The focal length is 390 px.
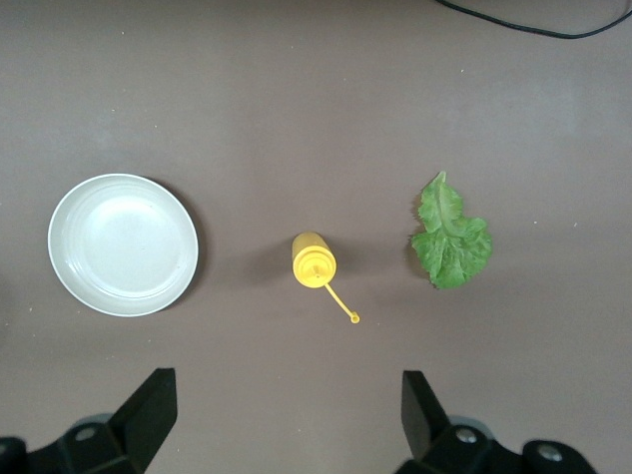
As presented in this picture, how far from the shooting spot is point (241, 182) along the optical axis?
544 millimetres

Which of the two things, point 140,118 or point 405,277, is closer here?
point 140,118

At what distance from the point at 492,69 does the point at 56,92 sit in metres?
0.598

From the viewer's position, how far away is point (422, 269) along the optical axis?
58.2 centimetres

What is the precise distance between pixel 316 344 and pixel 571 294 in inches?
16.12

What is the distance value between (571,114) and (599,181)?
11.1 cm

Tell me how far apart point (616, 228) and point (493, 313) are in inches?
9.10

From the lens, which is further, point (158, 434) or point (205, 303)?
point (205, 303)

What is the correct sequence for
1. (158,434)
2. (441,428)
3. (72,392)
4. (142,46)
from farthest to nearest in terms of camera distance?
1. (72,392)
2. (142,46)
3. (158,434)
4. (441,428)

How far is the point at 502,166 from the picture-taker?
1.853 feet

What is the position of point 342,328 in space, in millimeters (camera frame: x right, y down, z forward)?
(41, 140, 587)

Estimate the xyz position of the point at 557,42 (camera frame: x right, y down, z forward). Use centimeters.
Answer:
(34.3, -27.6, 54.2)

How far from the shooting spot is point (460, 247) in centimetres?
56.7

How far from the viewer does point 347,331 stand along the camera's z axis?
1.931 feet

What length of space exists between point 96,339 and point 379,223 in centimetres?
45.2

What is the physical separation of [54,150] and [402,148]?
0.481 meters

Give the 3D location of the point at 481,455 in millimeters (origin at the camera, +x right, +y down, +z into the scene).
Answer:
(42, 55, 96)

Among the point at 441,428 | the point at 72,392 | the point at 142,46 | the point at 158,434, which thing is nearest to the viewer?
the point at 441,428

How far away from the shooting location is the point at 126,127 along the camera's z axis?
0.524 m

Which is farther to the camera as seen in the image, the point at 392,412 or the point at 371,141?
the point at 392,412

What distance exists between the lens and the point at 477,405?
0.622 meters

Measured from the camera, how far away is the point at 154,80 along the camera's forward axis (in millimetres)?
517

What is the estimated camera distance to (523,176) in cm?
56.9
